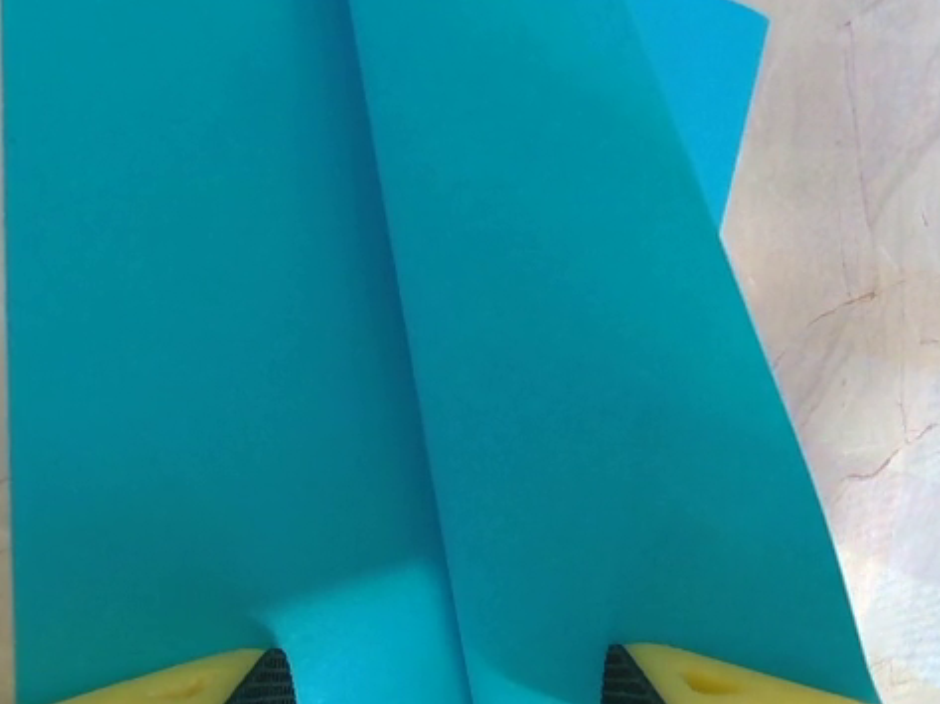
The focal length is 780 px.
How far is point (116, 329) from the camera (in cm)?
7.0
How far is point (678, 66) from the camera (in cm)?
10.4
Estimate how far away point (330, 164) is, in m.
0.08
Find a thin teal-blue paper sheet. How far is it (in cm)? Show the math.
Position in the image: (394, 394)
Endpoints: (13, 389), (768, 377)
Size in pixels = √((768 − 13)² + (389 − 377)²) = 755 px
Real size ≈ 7.8 cm
Depth = focal length × real size ÷ size in pixels = 780 × 7.8 ÷ 755 = 8.1 cm
